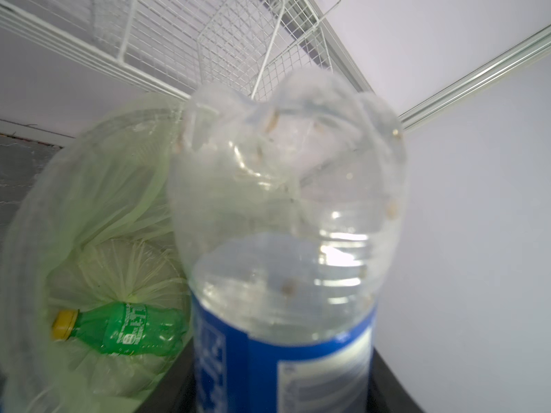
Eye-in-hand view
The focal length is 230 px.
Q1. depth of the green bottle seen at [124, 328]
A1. I'd say 29.6 centimetres.

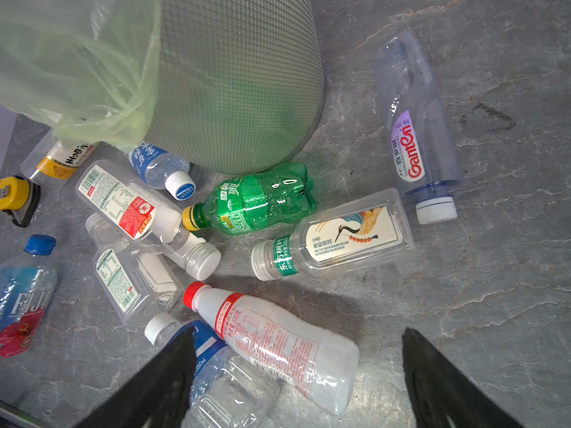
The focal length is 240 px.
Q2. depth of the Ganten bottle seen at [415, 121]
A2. I'd say 21.6 centimetres.

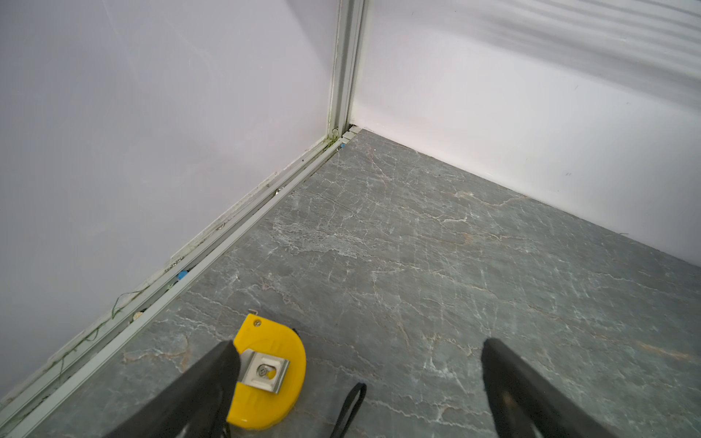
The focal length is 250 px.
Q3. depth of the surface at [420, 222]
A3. I'd say 31.5 centimetres.

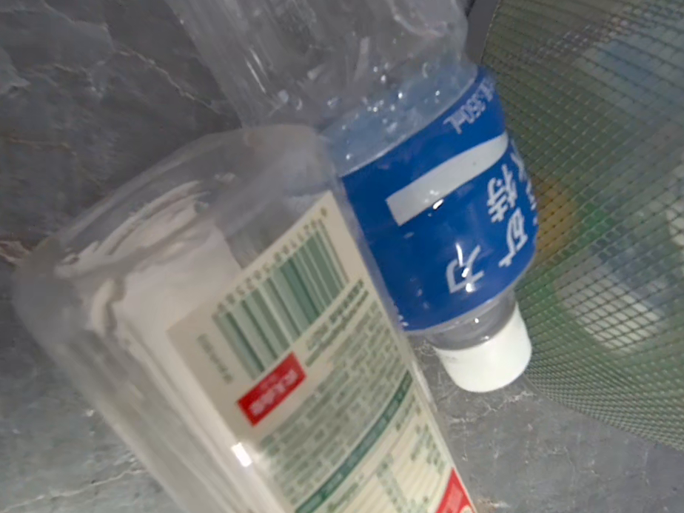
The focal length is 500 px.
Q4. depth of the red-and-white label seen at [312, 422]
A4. I'd say 9.2 centimetres.

